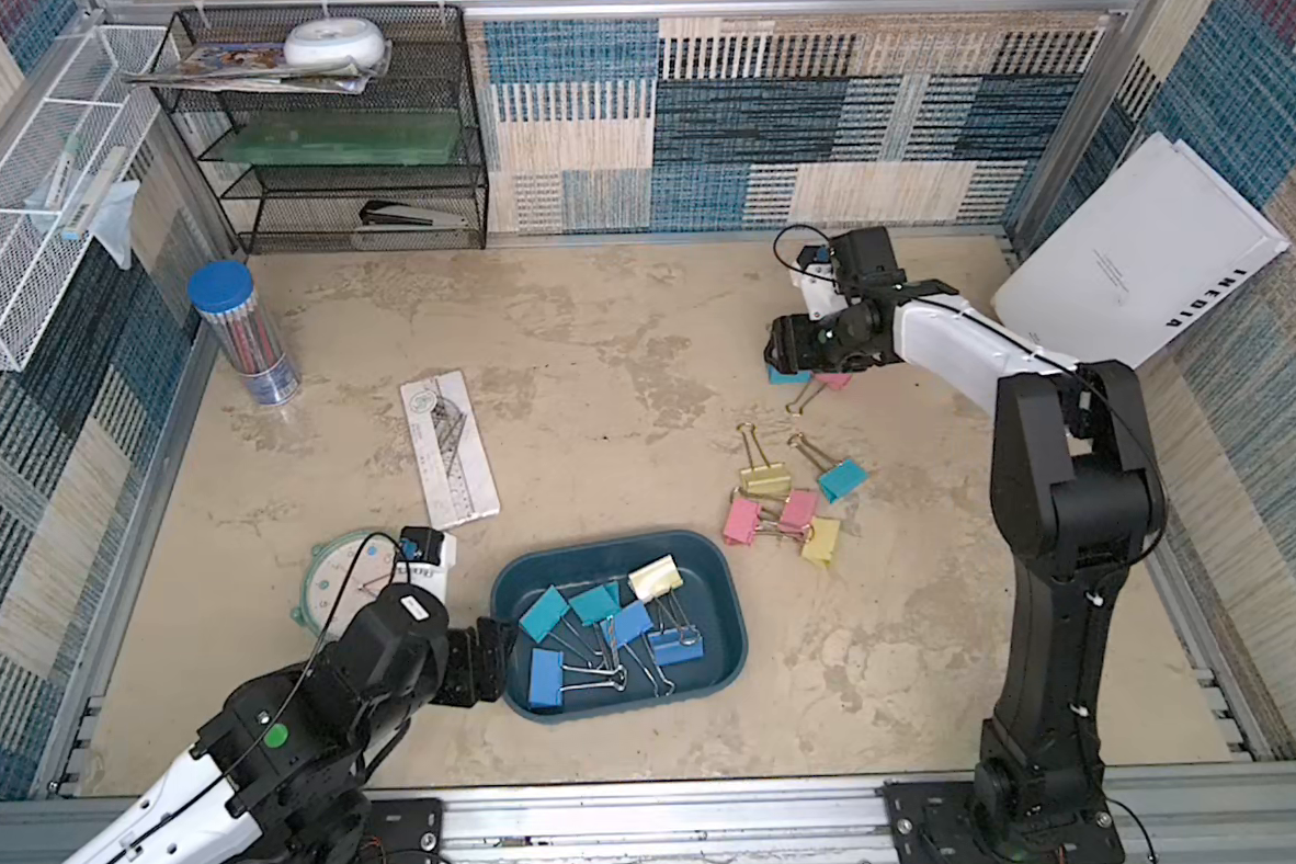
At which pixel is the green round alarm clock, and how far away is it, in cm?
(341, 569), 89.2 cm
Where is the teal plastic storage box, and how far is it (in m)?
(595, 624), 0.855 m
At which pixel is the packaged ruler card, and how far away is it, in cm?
(459, 487), 97.2 cm
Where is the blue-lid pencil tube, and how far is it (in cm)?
(225, 293), 91.5 cm
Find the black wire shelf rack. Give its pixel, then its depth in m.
(307, 123), 1.066 m
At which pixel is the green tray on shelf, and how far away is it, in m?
(408, 135), 1.079 m
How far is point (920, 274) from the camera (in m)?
1.210
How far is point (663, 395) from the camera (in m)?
1.063
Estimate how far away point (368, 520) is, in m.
0.958
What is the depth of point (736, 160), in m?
1.174
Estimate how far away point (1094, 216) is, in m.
0.957
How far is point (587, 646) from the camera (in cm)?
85.0
